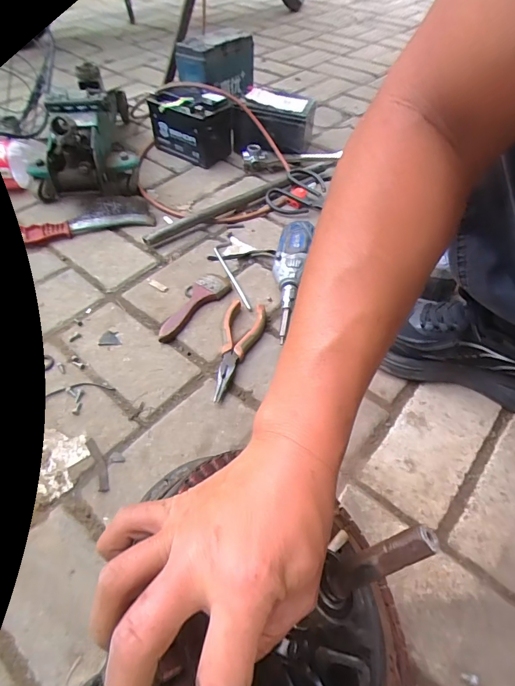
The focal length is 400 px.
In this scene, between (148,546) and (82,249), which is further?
(82,249)

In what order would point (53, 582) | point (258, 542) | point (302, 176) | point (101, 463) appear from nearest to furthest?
point (258, 542) < point (53, 582) < point (101, 463) < point (302, 176)

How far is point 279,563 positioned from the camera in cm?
17.6

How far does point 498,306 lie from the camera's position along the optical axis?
36.3 centimetres

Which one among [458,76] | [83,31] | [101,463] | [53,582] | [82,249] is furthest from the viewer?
[83,31]

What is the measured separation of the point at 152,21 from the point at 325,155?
1.068 metres

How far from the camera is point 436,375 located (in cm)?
47.4

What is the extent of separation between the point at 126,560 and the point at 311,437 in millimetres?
108

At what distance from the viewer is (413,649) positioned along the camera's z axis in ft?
1.042

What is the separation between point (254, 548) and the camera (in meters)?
0.176

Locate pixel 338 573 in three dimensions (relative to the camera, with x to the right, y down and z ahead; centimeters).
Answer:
(4.7, 13.3, 23.2)

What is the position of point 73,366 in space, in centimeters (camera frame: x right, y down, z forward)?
(-22.6, 2.9, 49.2)

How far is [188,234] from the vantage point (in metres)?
0.655

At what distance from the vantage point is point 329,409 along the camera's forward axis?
8.74 inches

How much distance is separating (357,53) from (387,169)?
1.287 m

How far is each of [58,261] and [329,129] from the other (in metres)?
0.669

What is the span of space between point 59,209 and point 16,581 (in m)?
0.564

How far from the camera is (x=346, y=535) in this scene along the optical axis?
12.36 inches

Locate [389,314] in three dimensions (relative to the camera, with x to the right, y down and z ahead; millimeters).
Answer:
(78, -17, 235)

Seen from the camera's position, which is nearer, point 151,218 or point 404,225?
point 404,225

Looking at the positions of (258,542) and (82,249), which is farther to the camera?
(82,249)

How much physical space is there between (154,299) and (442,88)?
1.445 feet

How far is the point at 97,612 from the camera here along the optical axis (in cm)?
17.3
